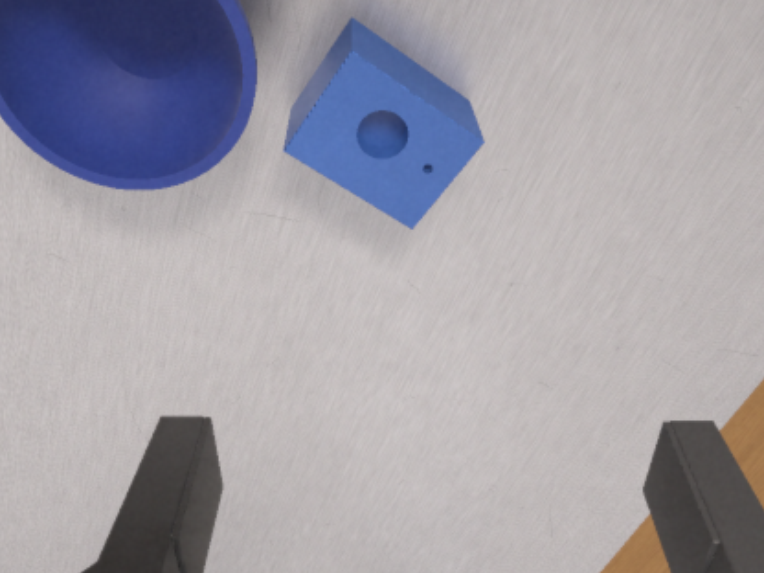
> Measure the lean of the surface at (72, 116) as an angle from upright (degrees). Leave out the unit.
25
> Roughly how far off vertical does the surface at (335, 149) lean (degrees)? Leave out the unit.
90
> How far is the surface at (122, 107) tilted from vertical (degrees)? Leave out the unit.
39
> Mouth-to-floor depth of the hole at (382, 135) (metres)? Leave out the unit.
0.012
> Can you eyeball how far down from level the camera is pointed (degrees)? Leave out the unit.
56
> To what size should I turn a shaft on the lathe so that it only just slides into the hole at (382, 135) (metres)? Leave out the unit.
0.020
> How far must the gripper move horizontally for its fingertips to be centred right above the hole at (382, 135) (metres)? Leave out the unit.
0.005
